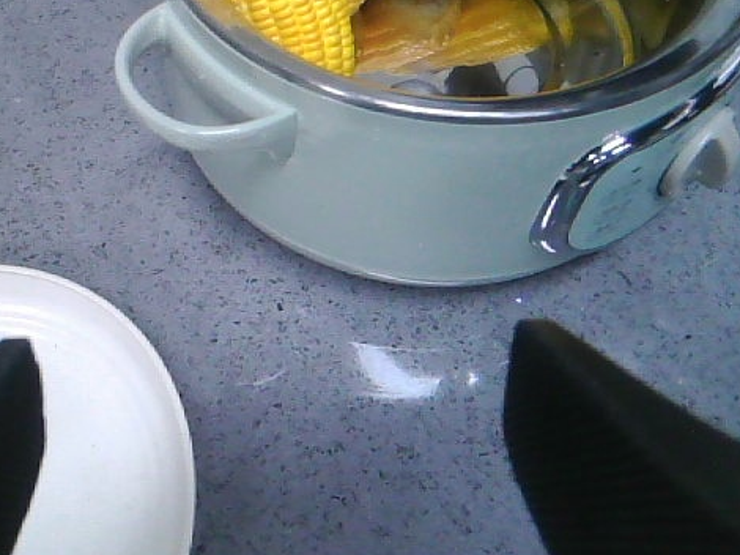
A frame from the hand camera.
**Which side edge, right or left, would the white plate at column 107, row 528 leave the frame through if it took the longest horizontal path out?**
right

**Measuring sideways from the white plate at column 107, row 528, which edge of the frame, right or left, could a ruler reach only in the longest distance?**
right

